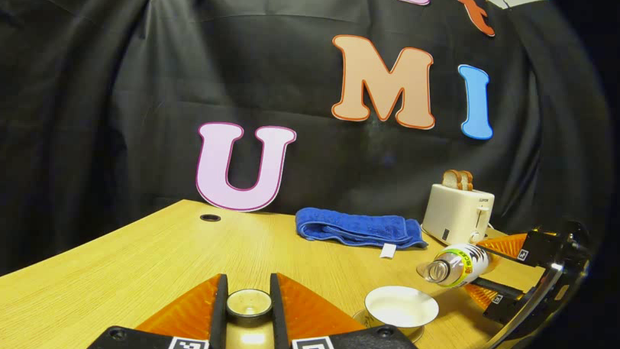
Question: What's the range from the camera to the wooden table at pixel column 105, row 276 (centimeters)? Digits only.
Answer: 20.7

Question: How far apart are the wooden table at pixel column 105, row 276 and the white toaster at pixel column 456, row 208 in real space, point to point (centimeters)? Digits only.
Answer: 72.2

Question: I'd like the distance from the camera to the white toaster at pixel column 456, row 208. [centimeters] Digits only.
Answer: 54.2

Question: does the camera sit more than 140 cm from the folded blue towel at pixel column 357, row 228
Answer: no

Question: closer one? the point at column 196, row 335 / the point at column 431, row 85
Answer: point at column 196, row 335

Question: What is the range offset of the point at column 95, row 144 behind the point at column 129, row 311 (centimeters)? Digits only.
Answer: 31.0

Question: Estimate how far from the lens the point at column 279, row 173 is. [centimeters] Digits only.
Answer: 72.6

